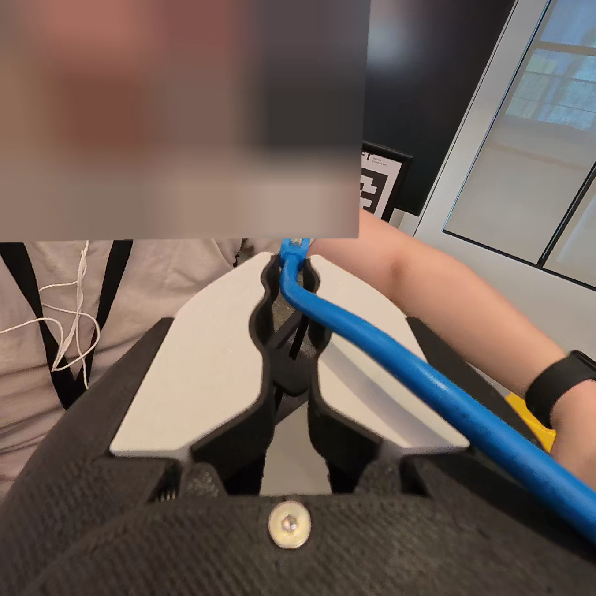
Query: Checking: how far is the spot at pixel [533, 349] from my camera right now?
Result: Estimated at 28.9 centimetres.
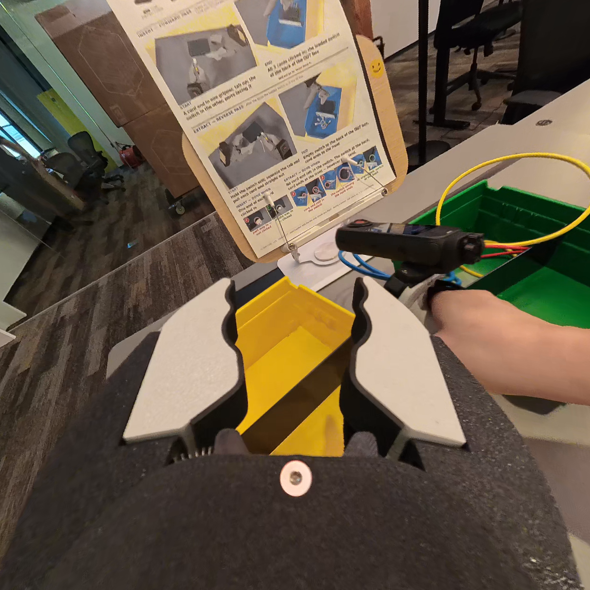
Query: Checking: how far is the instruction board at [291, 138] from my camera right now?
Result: Estimated at 40.2 centimetres.
